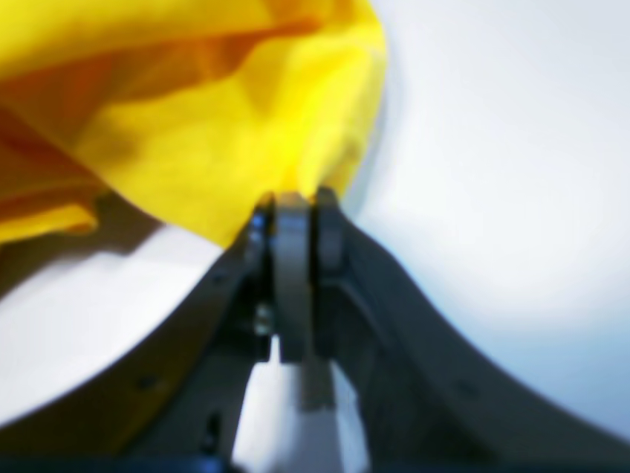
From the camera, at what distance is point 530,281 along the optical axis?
12.5 centimetres

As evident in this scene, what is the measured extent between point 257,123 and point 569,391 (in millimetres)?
119

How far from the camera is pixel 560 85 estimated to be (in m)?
0.140

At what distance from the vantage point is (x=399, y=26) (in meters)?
0.152

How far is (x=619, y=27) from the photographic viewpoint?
0.144 meters

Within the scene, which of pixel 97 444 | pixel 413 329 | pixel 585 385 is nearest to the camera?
pixel 97 444

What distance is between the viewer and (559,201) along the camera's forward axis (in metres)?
0.130

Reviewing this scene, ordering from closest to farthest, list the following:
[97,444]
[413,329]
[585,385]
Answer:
[97,444] → [413,329] → [585,385]

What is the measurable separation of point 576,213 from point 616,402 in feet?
0.182

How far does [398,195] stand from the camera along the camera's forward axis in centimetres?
13.5

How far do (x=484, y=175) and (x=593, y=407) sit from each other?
0.074 metres

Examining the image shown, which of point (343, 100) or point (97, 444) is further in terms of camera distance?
point (343, 100)

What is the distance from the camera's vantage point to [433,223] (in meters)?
0.132

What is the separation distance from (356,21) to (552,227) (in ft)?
0.290

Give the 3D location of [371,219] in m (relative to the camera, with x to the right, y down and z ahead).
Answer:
(0.018, -0.006, 0.134)

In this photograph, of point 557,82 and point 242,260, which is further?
point 557,82

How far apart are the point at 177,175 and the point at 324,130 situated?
4.4cm

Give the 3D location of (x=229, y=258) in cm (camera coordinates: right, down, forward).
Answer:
(-1.9, 0.5, 8.8)

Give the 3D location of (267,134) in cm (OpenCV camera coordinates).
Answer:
(-1.5, -3.1, 12.3)

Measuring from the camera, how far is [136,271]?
139 millimetres

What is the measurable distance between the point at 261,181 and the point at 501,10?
0.360 ft

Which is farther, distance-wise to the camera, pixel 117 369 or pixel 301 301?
pixel 301 301

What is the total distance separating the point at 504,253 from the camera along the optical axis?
12.8 cm
